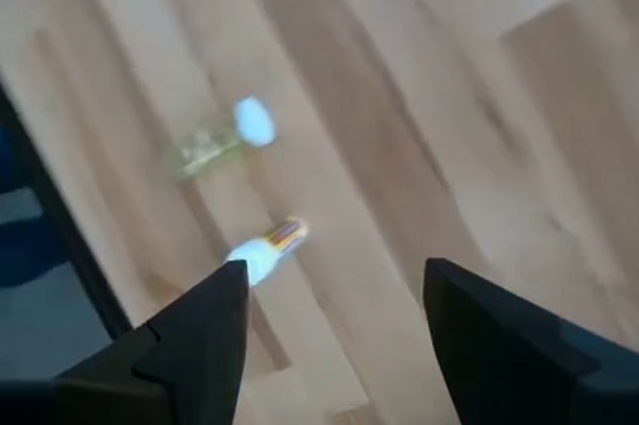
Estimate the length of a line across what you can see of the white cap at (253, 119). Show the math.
True size: about 2.7 cm
Endpoints: (248, 98), (260, 145)
Size in the image = sqrt((260 - 248)^2 + (145 - 98)^2) = 49 px
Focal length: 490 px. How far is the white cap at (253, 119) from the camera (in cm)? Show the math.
Distance = focal length * true size / size in the image = 490 * 2.7 / 49 = 27.0 cm
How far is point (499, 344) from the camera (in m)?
0.074
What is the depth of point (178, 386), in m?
0.061
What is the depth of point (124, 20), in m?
0.296
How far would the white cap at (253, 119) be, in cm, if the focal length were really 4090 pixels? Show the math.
Distance = focal length * true size / size in the image = 4090 * 2.7 / 49 = 225.4 cm
